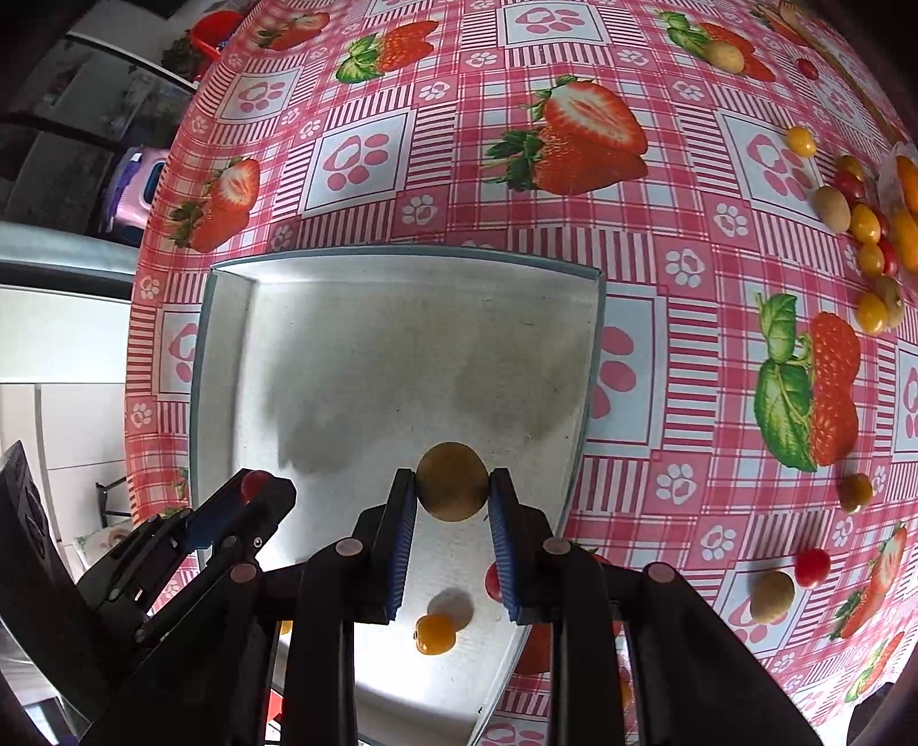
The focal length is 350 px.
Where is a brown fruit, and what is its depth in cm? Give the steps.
Pixel: (451, 477)
Opposite edges: (451, 442), (451, 521)
Size in pixels = 521 - 442 = 79 px
Actual size: about 2.7 cm
Distance = focal length * actual size / size in pixels = 350 * 2.7 / 79 = 12.0 cm
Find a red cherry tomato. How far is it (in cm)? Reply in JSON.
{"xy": [253, 480], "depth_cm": 16.0}
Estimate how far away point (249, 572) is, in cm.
6.5
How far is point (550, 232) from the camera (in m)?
0.140
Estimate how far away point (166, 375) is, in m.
0.200
